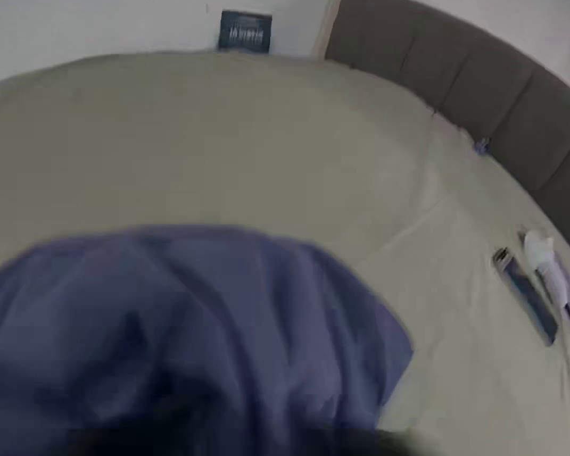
camera to the surface at (236, 52) distance pls about 77.2 centimeters
camera to the surface at (350, 47) distance pls about 86.7 centimeters
camera to the surface at (88, 125) distance pls about 30.6 centimeters
camera to the surface at (10, 270) distance pls about 14.1 centimeters
camera to the surface at (302, 131) distance pls about 40.2 centimeters
camera to the surface at (374, 61) distance pls about 81.0 centimeters
what's the real distance the surface at (350, 47) to the surface at (236, 52) about 36.1 centimeters
the camera and the surface at (94, 358) less than 18 centimeters apart? True or false? true
